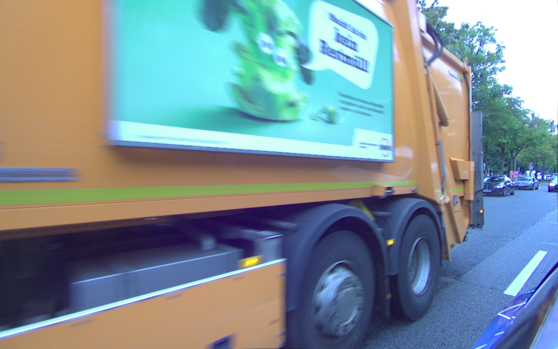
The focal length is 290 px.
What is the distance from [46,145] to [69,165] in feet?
0.32

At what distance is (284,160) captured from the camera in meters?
1.61

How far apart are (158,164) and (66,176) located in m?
0.32

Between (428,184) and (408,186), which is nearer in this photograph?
(408,186)

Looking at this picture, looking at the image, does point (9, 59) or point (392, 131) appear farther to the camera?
point (392, 131)

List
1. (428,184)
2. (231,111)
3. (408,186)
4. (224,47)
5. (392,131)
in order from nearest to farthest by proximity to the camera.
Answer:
(224,47)
(231,111)
(392,131)
(408,186)
(428,184)

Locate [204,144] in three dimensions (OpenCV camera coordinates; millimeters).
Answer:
(-304, -109, 1239)

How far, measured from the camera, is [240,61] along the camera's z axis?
135 cm

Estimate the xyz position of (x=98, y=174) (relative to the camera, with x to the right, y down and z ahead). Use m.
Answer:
(-0.74, 0.02, 1.20)

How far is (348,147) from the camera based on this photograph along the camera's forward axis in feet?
6.80

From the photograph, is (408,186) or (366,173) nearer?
(366,173)

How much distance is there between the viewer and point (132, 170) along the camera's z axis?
1148 mm

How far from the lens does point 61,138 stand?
1.14 meters

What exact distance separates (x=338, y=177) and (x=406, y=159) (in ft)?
4.00

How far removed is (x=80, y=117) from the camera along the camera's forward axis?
1.17 metres

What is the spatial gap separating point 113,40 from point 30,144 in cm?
46

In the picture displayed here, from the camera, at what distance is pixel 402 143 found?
9.60ft

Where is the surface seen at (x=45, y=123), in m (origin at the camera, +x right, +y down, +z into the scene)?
(-0.81, -0.16, 1.02)

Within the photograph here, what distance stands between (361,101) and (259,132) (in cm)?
116

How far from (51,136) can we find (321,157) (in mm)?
1513

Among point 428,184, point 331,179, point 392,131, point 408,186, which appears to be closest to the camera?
point 331,179

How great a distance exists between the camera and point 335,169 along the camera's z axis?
216cm

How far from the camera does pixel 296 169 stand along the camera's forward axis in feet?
6.59
